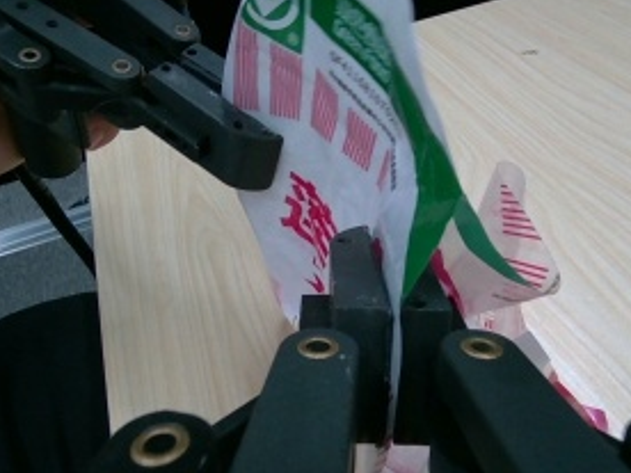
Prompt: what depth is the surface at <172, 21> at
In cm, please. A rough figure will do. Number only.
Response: 15

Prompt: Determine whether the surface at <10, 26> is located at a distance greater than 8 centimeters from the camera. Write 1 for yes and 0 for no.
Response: 1

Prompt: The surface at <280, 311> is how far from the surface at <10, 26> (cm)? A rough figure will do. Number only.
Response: 18

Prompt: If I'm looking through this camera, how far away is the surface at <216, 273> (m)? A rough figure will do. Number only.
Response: 0.29

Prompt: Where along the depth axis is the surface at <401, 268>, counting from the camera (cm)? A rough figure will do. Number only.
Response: 8

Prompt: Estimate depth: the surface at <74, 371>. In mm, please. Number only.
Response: 346

